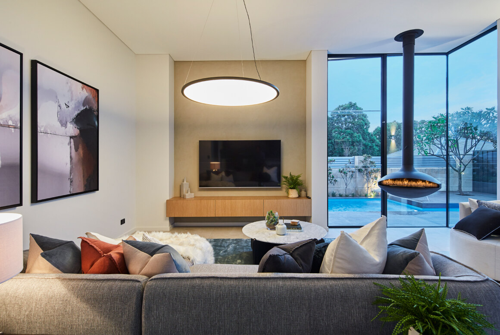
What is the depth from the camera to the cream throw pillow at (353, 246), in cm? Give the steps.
Opposite edges: (324, 253), (387, 253)
Real size across the view ≈ 29.6 cm
Size in the image = 387 - 324 = 63 px
Focal length ≈ 240 px
Depth = focal length × real size / size in the image = 240 × 29.6 / 63 = 112.8 cm
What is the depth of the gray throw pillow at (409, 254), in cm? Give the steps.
Opposite edges: (382, 272), (435, 271)
Real size across the view ≈ 25.4 cm
Size in the image = √((435 - 382)² + (272 - 271)²) = 53 px
Depth = focal length × real size / size in the image = 240 × 25.4 / 53 = 115.0 cm
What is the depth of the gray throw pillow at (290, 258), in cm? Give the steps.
Opposite edges: (261, 259), (312, 259)
Real size across the view ≈ 25.6 cm
Size in the image = 312 - 261 = 51 px
Depth = focal length × real size / size in the image = 240 × 25.6 / 51 = 120.5 cm
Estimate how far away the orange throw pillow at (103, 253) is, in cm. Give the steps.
Opposite edges: (78, 237), (128, 273)
Real size across the view ≈ 30.9 cm
Size in the image = √((128 - 78)² + (273 - 237)²) = 62 px
Depth = focal length × real size / size in the image = 240 × 30.9 / 62 = 119.6 cm
